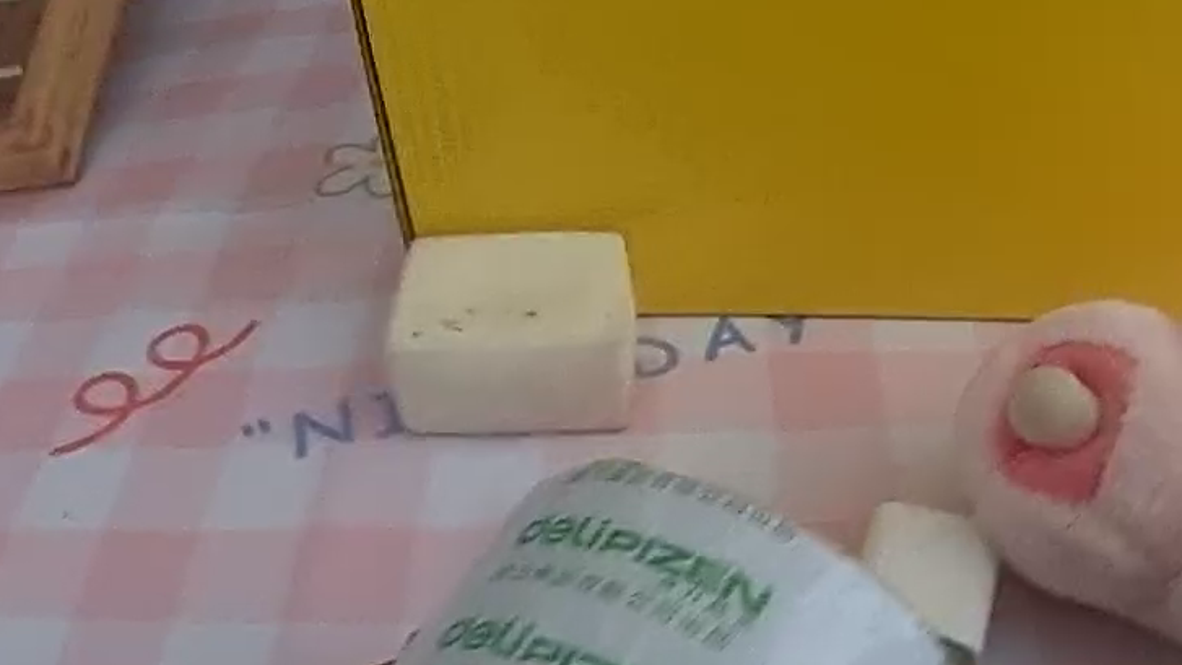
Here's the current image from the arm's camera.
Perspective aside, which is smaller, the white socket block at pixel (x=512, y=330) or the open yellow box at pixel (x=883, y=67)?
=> the white socket block
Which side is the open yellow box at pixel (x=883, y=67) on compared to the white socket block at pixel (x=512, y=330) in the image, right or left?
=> right
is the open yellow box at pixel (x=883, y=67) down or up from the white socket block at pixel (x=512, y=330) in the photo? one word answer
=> up
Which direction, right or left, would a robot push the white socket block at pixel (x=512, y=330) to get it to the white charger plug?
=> right
